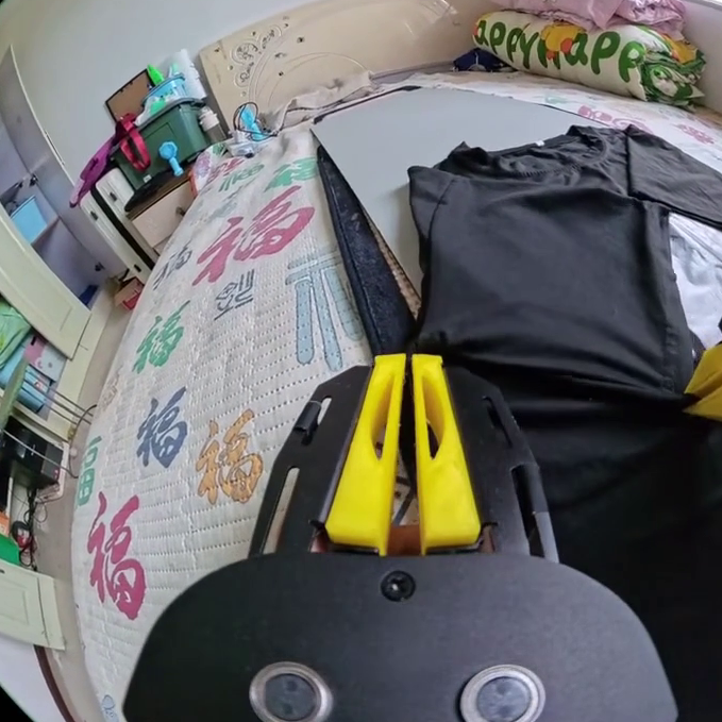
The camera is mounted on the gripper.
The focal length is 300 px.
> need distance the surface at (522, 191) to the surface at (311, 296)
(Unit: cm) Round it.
30
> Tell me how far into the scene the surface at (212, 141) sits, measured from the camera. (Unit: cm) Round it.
163
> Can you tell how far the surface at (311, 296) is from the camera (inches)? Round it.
14
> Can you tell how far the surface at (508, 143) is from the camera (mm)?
420
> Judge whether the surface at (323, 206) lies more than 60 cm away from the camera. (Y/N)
N
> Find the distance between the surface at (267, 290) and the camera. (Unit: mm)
400
